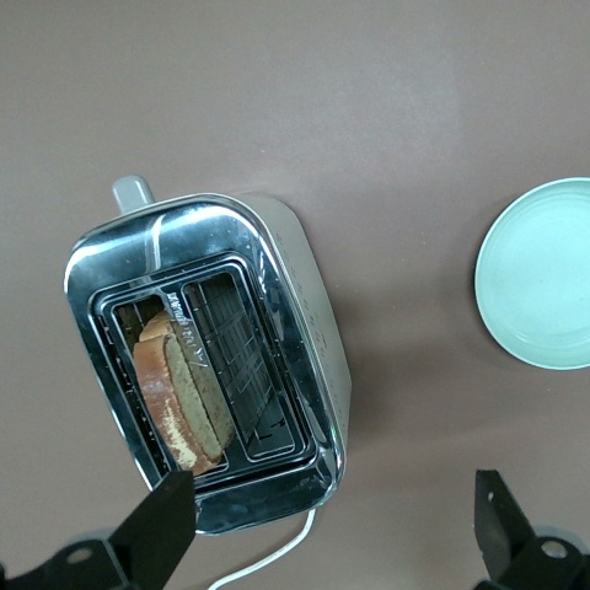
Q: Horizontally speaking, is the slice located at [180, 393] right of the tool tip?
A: no
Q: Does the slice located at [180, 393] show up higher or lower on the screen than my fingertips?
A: higher
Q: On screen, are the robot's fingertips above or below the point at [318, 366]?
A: below
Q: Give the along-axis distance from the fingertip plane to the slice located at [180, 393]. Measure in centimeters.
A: 13.2
